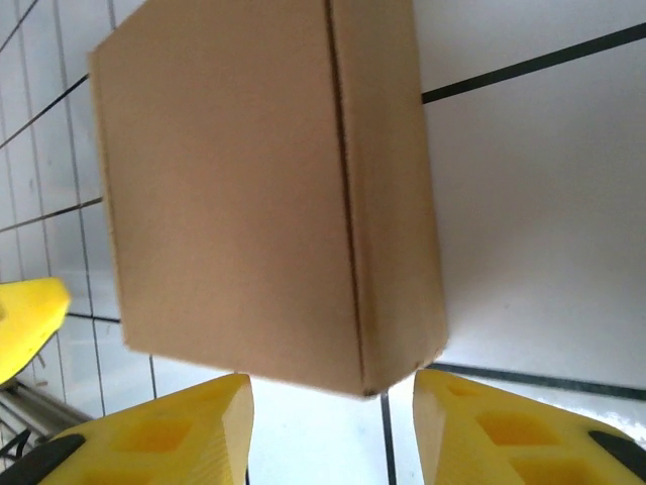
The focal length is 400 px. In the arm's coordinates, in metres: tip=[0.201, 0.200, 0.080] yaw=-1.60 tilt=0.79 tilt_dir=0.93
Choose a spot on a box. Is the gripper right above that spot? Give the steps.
Box: at (243, 193)
Where the gripper would land: (386, 365)
Offset right in the image ≈ -0.050 m
Offset up in the image ≈ 0.052 m
Image right, in the arm's axes = (cos(yaw), sin(yaw)) = (cos(-1.60), sin(-1.60)) = (-0.029, -1.000)
Image up, in the arm's axes = (-sin(yaw), cos(yaw)) = (1.000, -0.029)
Move = offset right · image right + offset up · image up = -0.050 · (-0.029, -1.000) + 0.052 · (1.000, -0.029) = (0.053, 0.048) m
New position = tip + move = (0.201, 0.200) + (0.053, 0.048) = (0.254, 0.248) m
Length of the move = √(0.053² + 0.048²) = 0.072 m
Lined up (within 0.02 m)? 0.072 ≥ 0.02, so no
